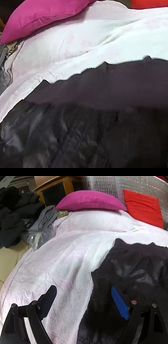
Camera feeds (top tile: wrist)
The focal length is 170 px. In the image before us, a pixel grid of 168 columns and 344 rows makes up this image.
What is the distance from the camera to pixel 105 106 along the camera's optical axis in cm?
20.1

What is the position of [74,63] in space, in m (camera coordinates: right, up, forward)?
(-0.027, 0.058, 0.471)

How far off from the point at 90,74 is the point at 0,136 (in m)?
0.220

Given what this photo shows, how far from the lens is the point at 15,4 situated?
0.874 metres

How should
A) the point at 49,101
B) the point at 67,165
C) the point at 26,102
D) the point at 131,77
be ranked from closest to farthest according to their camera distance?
the point at 67,165 → the point at 131,77 → the point at 49,101 → the point at 26,102

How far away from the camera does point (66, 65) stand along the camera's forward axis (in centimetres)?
49.1

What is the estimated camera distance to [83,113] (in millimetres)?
206

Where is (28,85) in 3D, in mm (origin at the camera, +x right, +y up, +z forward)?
(-175, 1, 516)

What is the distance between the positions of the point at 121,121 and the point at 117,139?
0.070 feet

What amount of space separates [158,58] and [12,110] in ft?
1.025

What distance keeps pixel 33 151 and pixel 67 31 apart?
40.7 centimetres

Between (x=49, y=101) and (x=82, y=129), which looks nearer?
(x=82, y=129)

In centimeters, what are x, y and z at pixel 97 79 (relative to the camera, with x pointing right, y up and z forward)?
(2.1, 0.7, 27.1)

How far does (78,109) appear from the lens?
0.714 ft

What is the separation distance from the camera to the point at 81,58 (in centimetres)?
47.0

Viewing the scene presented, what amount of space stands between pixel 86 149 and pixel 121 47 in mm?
287

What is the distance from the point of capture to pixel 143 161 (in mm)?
123

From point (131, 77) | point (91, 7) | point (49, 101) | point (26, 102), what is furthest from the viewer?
point (91, 7)

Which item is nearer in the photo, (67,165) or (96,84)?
(67,165)

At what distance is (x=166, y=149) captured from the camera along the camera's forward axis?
12.3 centimetres

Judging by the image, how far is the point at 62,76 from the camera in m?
0.441

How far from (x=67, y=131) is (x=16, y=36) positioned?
1.839ft

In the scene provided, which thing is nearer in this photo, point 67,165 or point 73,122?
point 67,165
